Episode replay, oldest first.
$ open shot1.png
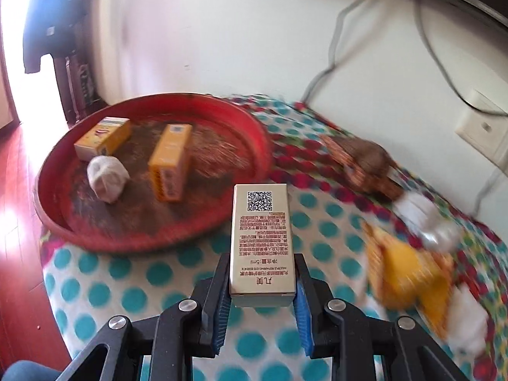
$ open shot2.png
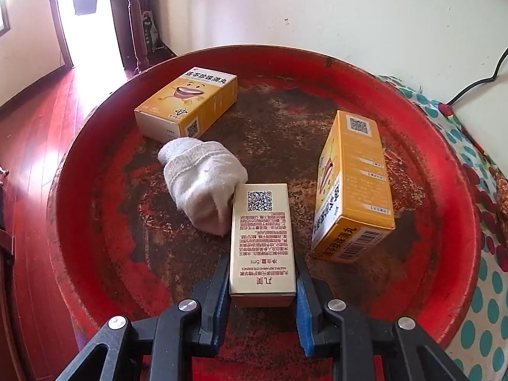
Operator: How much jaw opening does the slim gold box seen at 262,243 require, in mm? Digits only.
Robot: 29
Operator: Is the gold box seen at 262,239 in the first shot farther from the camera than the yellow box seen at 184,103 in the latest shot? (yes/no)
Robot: no
